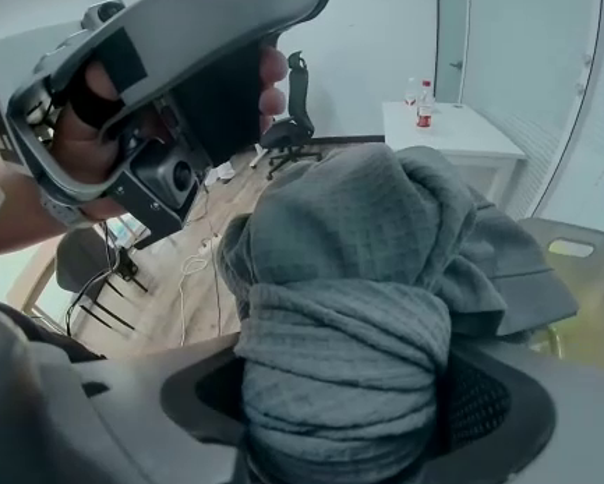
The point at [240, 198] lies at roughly 2.2 m from the camera.
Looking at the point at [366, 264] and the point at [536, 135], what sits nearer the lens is the point at [366, 264].
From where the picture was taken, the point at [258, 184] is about 2.3 m away.
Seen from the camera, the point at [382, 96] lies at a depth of 2.0 m.
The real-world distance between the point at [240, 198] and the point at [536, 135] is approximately 2.4 m.
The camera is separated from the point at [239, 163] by 2.9 m.
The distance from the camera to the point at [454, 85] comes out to 1.2 m.
